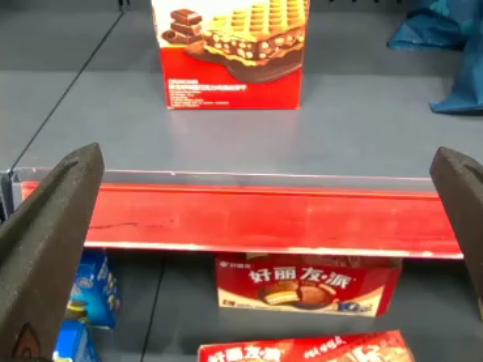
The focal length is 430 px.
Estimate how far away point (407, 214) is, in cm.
24.8
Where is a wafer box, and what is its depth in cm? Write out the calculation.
Position in the image: (232, 17)
Opposite edges: (155, 23), (306, 23)
Size in the image = 306 - 155 = 151 px
Physical size: about 9.6 cm
Depth = focal length * physical size / size in the image = 430 * 9.6 / 151 = 27.3 cm
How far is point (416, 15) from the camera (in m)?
0.394
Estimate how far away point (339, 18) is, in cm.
45.7
